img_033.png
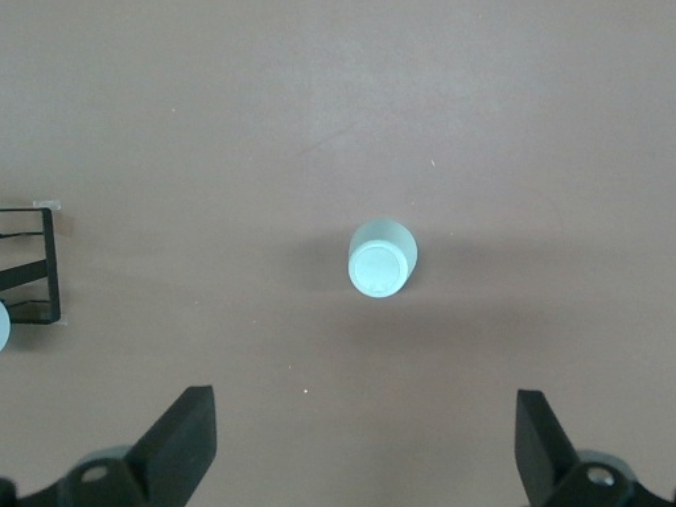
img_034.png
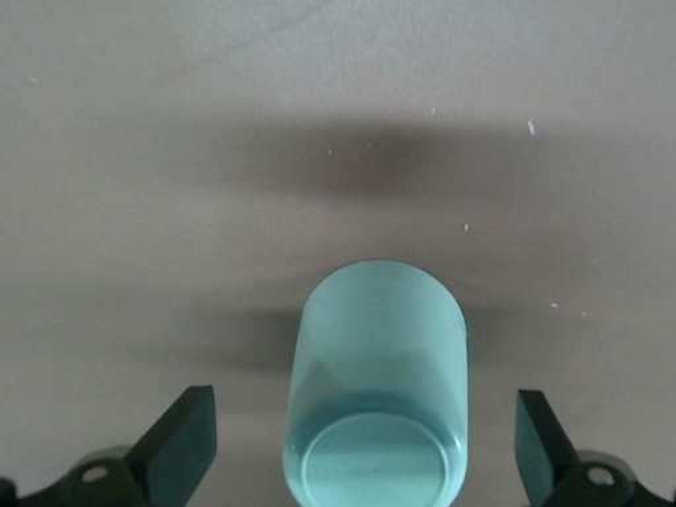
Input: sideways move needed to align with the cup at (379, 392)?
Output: right 0.004 metres
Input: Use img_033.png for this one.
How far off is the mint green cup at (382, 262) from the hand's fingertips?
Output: roughly 0.313 metres
